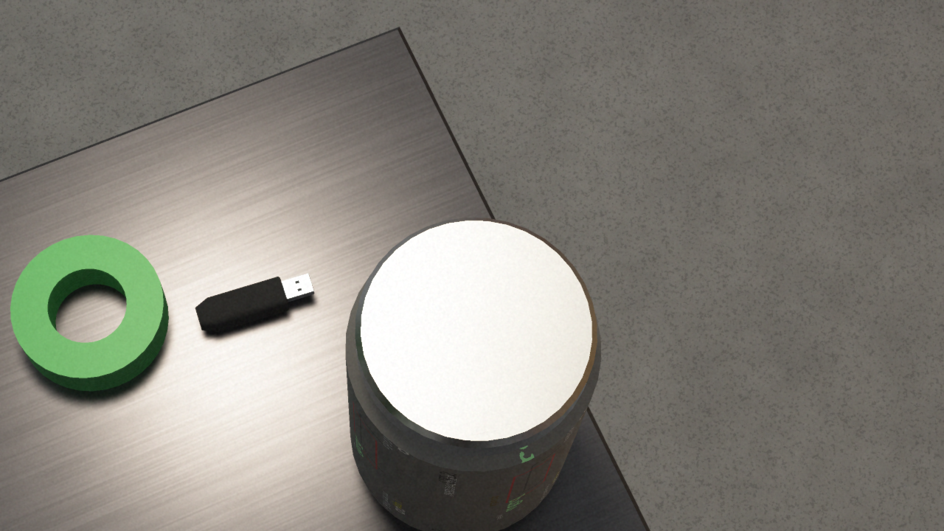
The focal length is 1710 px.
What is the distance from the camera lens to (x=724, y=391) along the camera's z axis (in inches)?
60.20

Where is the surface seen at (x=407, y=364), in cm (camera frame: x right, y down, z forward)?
(-2.2, 3.3, 57.3)

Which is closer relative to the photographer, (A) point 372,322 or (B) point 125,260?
(A) point 372,322

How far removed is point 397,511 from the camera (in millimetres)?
677

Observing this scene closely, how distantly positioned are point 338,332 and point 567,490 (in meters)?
0.12

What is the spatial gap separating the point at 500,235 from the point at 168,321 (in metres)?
0.19

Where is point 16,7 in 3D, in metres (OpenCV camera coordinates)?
(-0.432, -0.244, 1.625)

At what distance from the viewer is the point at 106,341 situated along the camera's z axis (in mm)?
696

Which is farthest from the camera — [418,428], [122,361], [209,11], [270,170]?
[209,11]

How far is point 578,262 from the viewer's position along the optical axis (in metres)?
1.56

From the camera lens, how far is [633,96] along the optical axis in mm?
1626

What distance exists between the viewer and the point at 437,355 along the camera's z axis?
22.64 inches

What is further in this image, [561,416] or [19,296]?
[19,296]

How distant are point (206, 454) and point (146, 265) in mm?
82

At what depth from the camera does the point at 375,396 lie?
573 millimetres

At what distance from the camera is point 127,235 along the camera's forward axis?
0.73 m

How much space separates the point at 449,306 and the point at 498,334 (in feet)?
0.06

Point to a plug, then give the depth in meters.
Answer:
[251, 302], 0.711 meters
